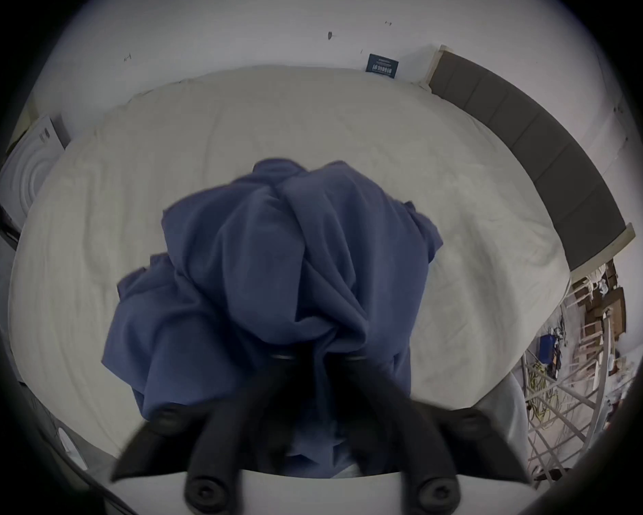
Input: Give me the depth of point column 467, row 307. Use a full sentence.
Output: From the look of it, point column 467, row 307 is 18.1 centimeters from the camera.
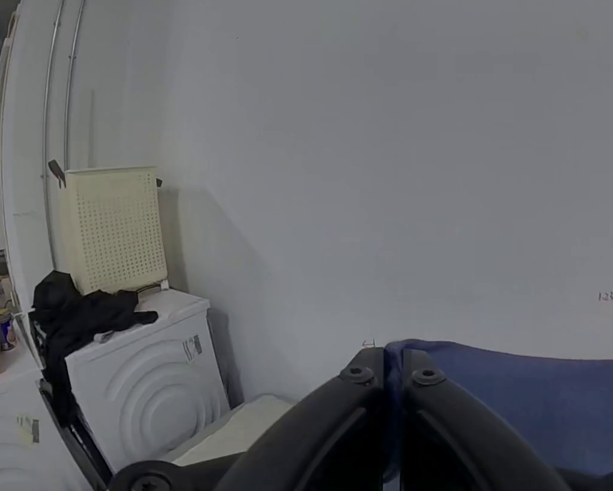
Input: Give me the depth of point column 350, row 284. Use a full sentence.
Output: From the look of it, point column 350, row 284 is 98.9 centimeters from the camera.
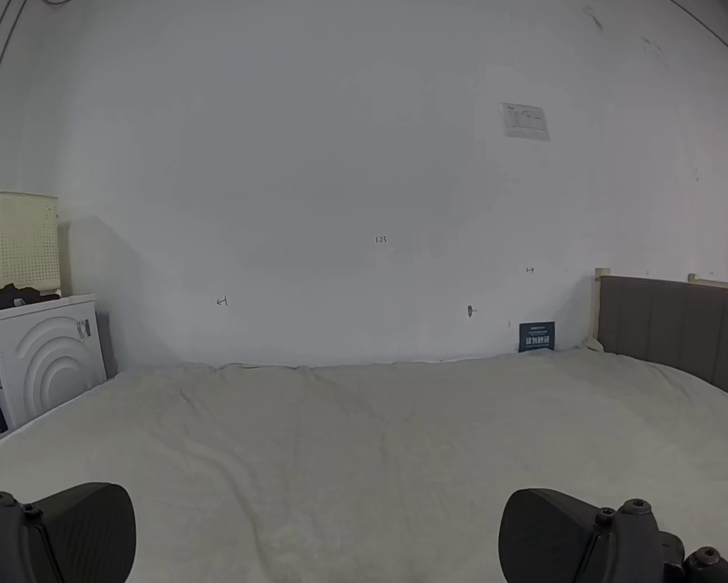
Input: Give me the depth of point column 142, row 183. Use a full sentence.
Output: From the look of it, point column 142, row 183 is 118.5 centimeters from the camera.
